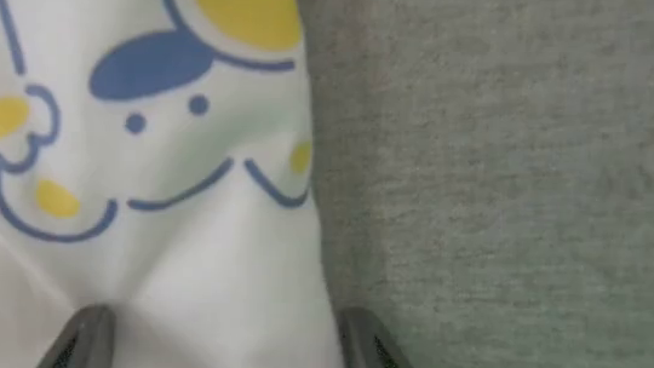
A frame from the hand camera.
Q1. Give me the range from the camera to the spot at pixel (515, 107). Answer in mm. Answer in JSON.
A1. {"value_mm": 99}

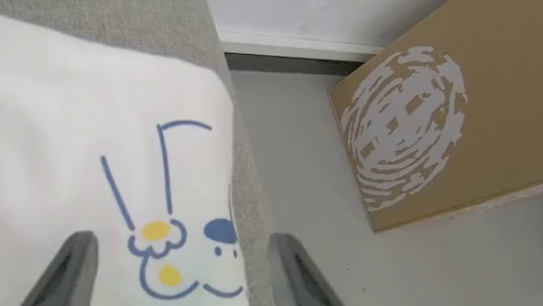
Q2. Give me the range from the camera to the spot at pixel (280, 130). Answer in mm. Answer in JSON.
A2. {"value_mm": 691}

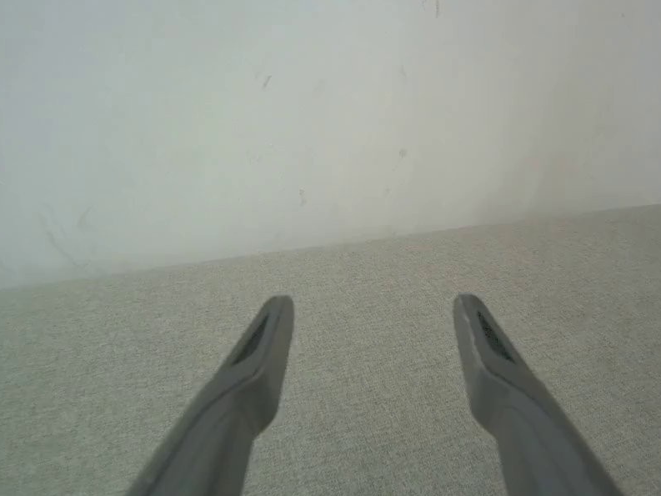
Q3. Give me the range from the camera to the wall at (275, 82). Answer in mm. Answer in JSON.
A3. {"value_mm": 411}

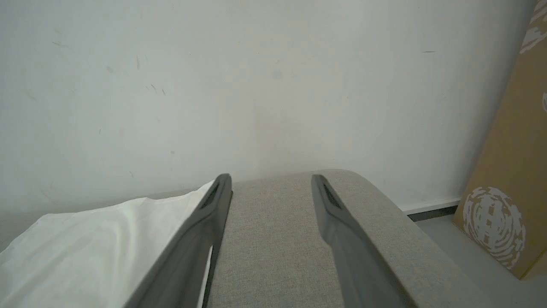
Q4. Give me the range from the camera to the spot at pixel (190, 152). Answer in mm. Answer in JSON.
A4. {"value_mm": 539}

